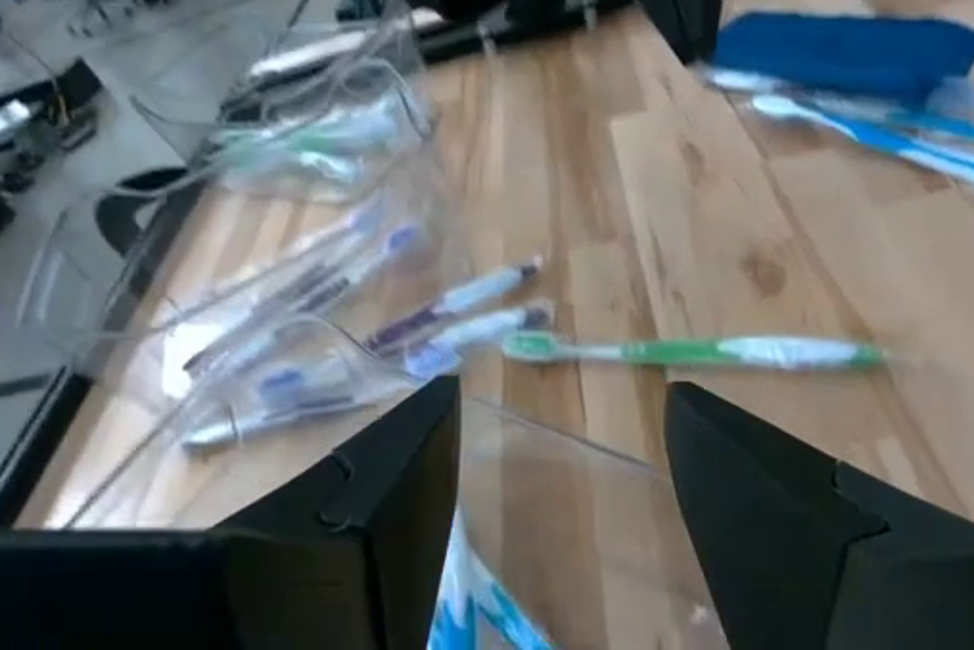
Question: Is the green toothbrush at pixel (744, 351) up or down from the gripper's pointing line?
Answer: down

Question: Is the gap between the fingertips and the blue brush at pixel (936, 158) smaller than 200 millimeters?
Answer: no

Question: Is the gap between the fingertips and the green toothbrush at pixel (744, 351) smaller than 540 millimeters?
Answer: yes

